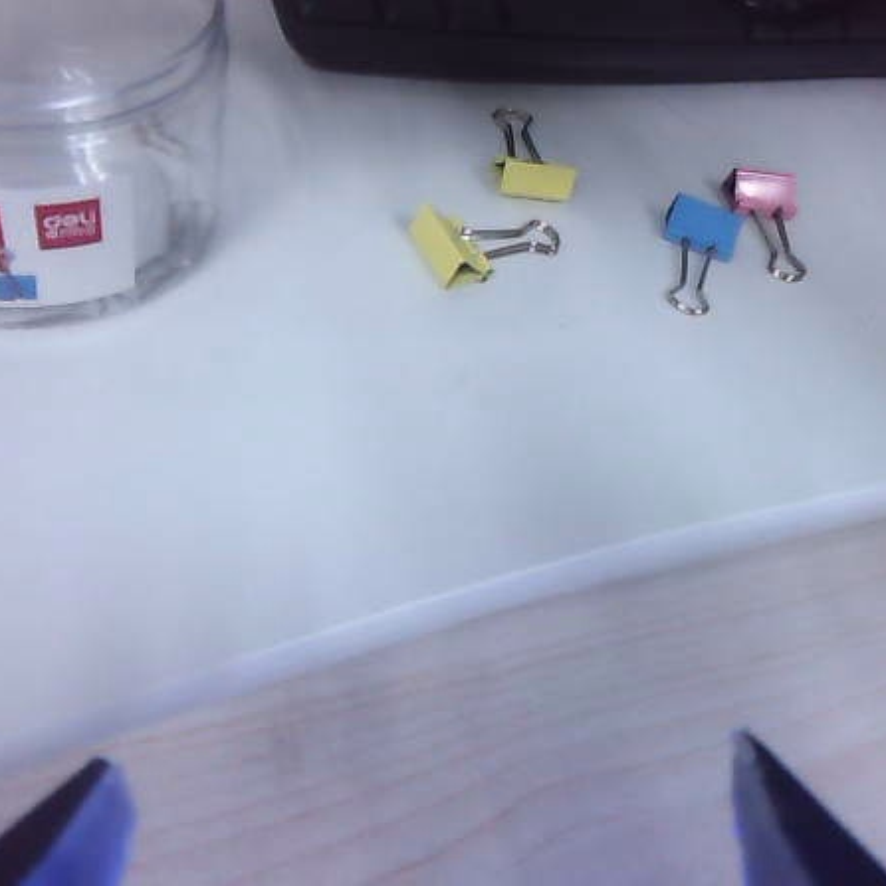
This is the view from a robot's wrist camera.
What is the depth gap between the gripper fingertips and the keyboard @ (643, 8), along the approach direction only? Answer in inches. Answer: 13.2 inches.
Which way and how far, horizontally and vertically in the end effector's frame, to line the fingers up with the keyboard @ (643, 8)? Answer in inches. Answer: 2.3 inches right / 1.8 inches up.
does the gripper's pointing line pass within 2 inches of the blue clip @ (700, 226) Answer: No.
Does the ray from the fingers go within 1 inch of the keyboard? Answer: No.
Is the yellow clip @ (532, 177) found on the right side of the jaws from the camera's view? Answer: Yes.
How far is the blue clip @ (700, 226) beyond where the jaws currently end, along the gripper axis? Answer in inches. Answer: 9.6 inches.
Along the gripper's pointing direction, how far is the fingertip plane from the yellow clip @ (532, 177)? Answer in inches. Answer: 9.4 inches.
